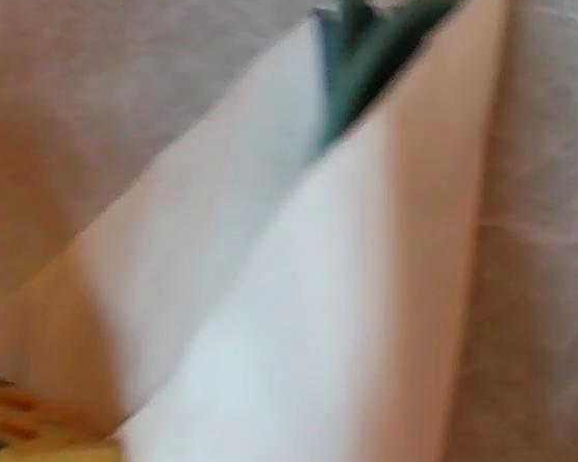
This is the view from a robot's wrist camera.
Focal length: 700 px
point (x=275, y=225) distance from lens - 14 cm
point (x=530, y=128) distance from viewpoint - 11 cm
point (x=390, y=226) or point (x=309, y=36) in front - point (x=390, y=226)
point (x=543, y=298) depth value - 11 cm
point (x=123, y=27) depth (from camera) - 18 cm
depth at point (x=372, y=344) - 12 cm
